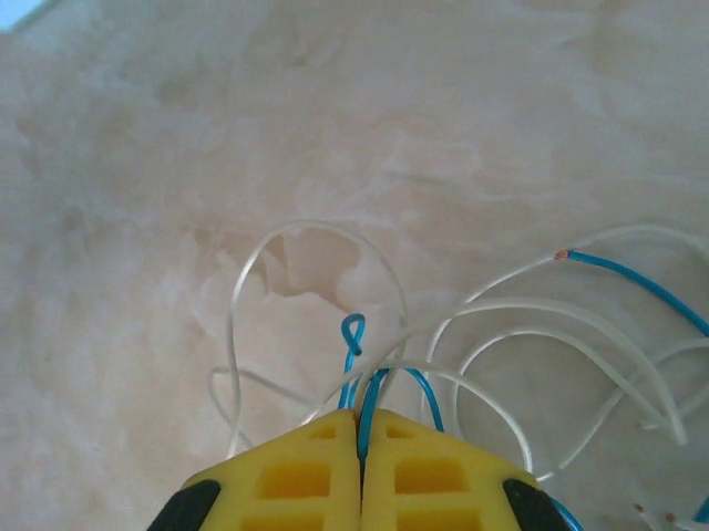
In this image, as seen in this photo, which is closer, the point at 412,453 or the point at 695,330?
the point at 412,453

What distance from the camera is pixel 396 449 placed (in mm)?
73

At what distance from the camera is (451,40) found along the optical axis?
0.438ft

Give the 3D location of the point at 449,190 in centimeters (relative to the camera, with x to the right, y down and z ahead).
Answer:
(2.8, -2.3, 12.7)

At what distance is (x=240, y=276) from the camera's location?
159 millimetres

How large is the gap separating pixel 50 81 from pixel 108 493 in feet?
0.746

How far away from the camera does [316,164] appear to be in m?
0.151

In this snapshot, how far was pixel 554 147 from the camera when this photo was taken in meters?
0.115

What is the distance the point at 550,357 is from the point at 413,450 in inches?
2.10

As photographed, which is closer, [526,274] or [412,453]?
[412,453]

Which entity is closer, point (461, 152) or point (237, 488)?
point (237, 488)

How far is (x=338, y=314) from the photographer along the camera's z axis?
138 millimetres

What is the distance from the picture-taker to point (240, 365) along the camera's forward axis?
154 mm

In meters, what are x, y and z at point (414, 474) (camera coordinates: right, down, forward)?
(0.010, 0.034, 0.071)

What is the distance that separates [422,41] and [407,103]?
0.021 metres

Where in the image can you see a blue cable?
(352,332)

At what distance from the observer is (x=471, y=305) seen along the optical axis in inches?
4.70

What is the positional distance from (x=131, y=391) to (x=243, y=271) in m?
0.074
